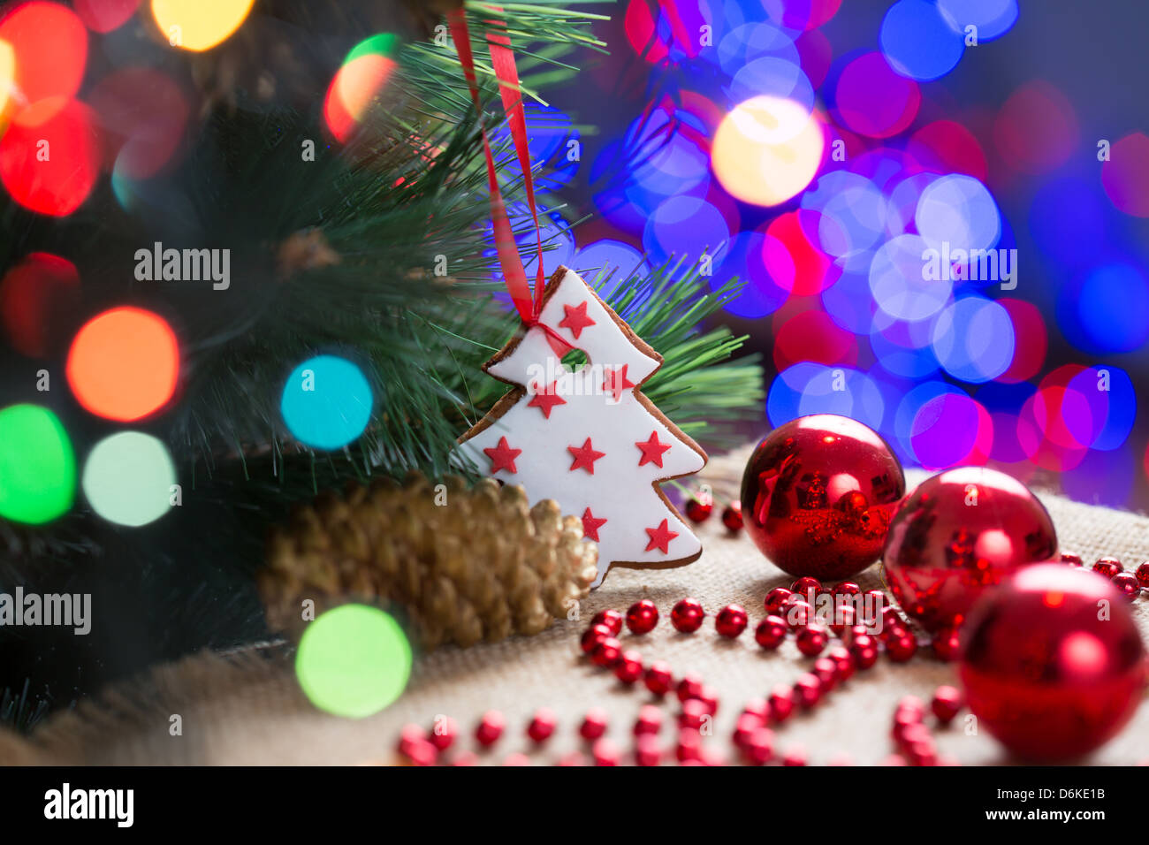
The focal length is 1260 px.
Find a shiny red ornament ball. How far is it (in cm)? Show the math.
Pixel: (963, 543)
Edges: (894, 593), (1030, 492)
Size in the image = sqrt((1030 - 894)^2 + (593 - 492)^2) = 169 px
True size ≈ 3.9 cm
Distance = focal length * true size / size in the image = 1260 * 3.9 / 169 = 29.1 cm
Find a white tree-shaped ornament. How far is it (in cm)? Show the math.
Pixel: (589, 430)
Edges: (543, 294), (655, 566)
Size in the image = sqrt((655 - 543)^2 + (566 - 294)^2) = 294 px
True size ≈ 7.7 cm
Distance = focal length * true size / size in the image = 1260 * 7.7 / 294 = 33.0 cm
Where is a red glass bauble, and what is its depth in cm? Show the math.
Pixel: (820, 496)
Edges: (793, 574), (849, 419)
Size in the image = sqrt((849 - 793)^2 + (574 - 419)^2) = 165 px
True size ≈ 4.3 cm
Distance = focal length * true size / size in the image = 1260 * 4.3 / 165 = 32.8 cm
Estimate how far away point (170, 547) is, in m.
0.280
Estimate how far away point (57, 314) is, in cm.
24.8
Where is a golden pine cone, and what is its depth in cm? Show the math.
Pixel: (431, 559)
Edges: (268, 554), (594, 561)
Size in the image = sqrt((594 - 268)^2 + (561 - 554)^2) = 326 px
True size ≈ 7.3 cm
Distance = focal length * true size / size in the image = 1260 * 7.3 / 326 = 28.2 cm
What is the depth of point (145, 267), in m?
0.254
